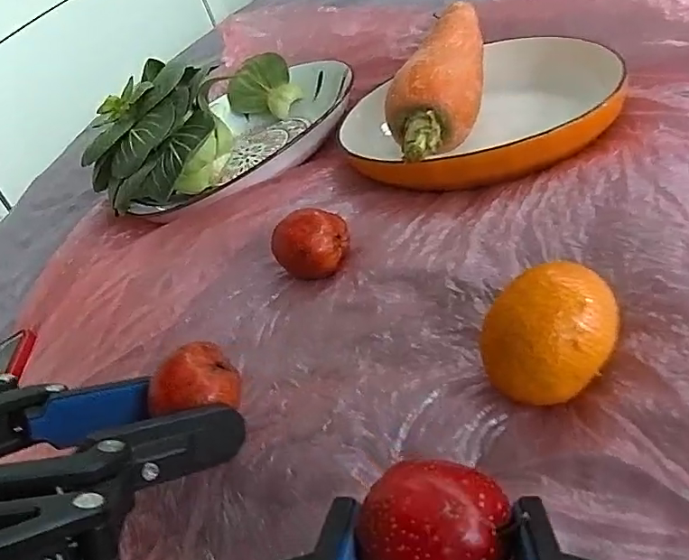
The range from the camera to the shiny red apple at (434, 544) is 3.8 inches.
In this image, the depth of the surface at (609, 218) is roughly 7.6 inches.
The actual distance between the surface at (423, 189) and the shiny red apple at (434, 544) is close to 7.8 inches.
As the crow flies, the surface at (642, 304) to the surface at (212, 51) is 26.2 inches.
The distance from the camera to the surface at (267, 415) is 7.7 inches.
Measured point to point, the surface at (267, 415) and the surface at (416, 174) are 5.3 inches apart.
Measured in 3D, the distance from the surface at (609, 218) to the surface at (213, 386) is 6.1 inches.
From the lens, the surface at (642, 304) is about 6.3 inches away.
